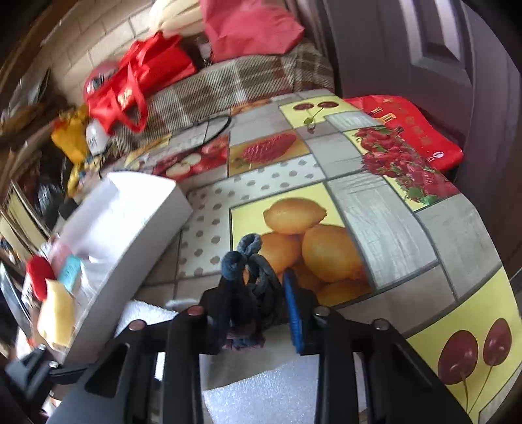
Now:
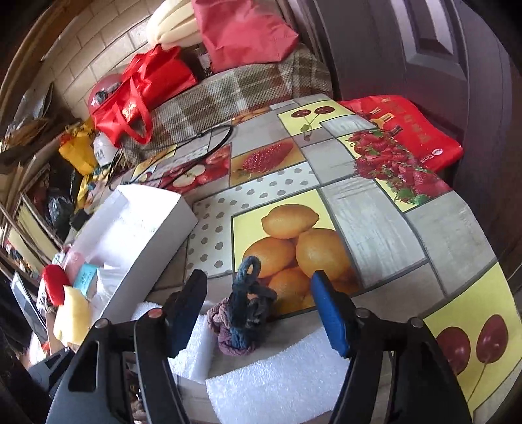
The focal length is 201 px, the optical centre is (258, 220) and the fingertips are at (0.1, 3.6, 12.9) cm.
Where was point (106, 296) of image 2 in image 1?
[91, 292]
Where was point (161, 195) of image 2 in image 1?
[154, 183]
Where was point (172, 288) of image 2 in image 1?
[162, 284]
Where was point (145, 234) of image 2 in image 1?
[135, 225]
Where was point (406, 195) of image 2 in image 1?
[415, 194]
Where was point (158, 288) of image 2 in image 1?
[147, 285]
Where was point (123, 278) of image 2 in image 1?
[110, 273]
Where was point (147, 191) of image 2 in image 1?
[139, 178]
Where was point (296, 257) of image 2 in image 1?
[303, 255]
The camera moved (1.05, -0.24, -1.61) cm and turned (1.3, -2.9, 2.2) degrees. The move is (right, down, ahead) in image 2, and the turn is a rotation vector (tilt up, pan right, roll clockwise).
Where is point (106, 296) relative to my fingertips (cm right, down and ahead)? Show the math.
In image 1: (91, 292)
Lens distortion: too large to triangulate
Depth ≈ 15.4 cm
Right of the camera ≈ -15.9 cm
Down from the camera ≈ 7.9 cm
Offset = (right, down, depth) - fingertips = (-15.9, 7.9, 15.4) - (0.1, 3.6, 12.9) = (-16.0, 4.3, 2.5) cm
Would the fingertips close on that exact spot? no
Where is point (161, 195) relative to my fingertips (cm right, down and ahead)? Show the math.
In image 1: (154, 183)
Lens distortion: too large to triangulate
Depth ≈ 23.3 cm
Right of the camera ≈ -12.3 cm
Down from the camera ≈ -3.2 cm
Offset = (right, down, depth) - fingertips = (-12.3, -3.2, 23.3) - (0.1, 3.6, 12.9) = (-12.4, -6.8, 10.4) cm
Would the fingertips close on that exact spot? no
